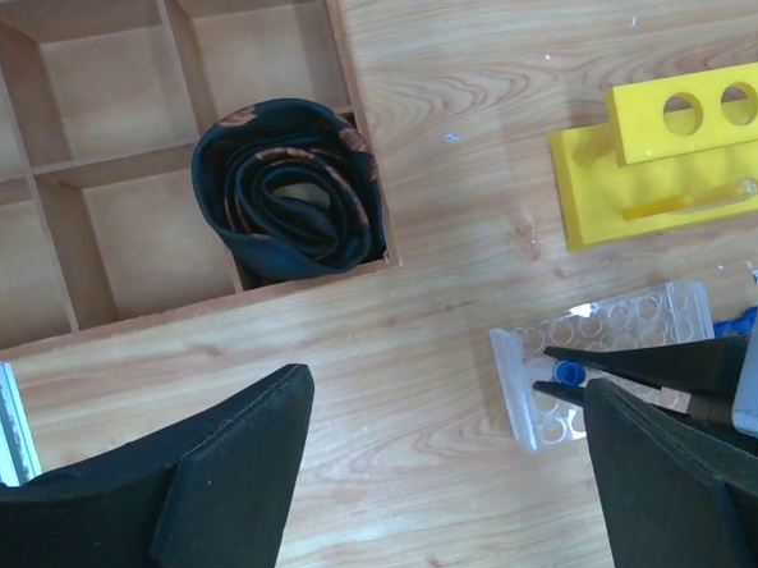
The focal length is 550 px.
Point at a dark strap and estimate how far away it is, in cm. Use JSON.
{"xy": [301, 230], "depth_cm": 29.7}
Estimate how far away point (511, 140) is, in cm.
35.5
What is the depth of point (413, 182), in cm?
34.8
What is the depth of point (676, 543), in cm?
8.7
